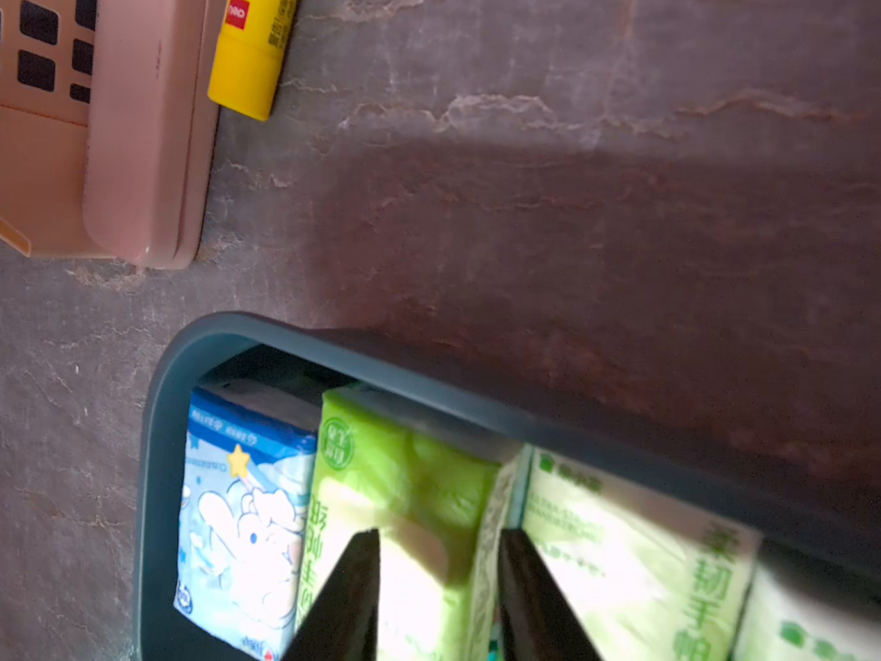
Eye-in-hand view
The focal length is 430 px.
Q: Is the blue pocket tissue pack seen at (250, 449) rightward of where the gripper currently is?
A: no
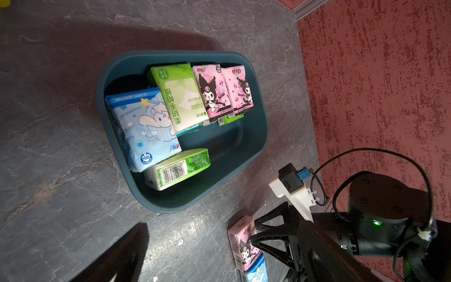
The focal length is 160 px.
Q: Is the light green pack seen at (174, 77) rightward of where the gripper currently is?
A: no
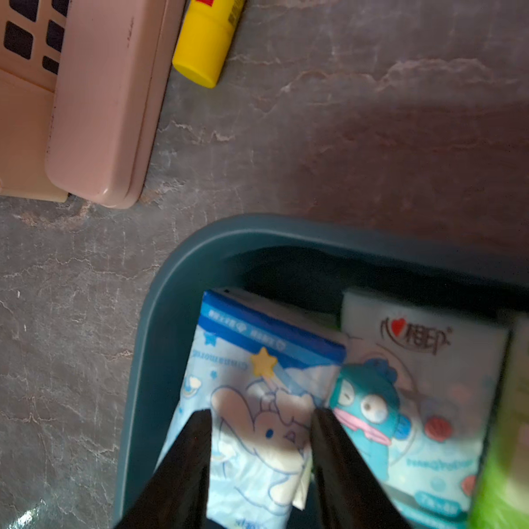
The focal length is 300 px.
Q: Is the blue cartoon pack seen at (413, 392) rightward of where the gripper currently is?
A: yes
